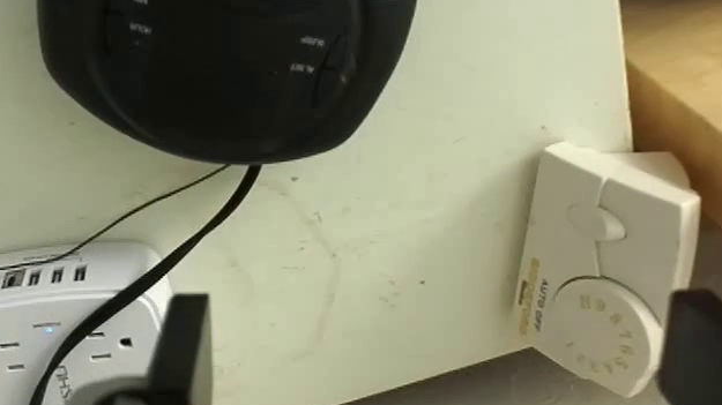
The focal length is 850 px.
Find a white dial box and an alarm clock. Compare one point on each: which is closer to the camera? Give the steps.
White dial box: at (608, 274), depth ≈ 37.8 cm
Alarm clock: at (230, 7), depth ≈ 29.4 cm
Compare the depths: 29.4 < 37.8
Answer: alarm clock
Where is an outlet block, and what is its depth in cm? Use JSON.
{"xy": [5, 319], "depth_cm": 36.1}
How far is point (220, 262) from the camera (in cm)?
40.9
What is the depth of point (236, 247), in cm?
40.5
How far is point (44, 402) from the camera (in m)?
0.39
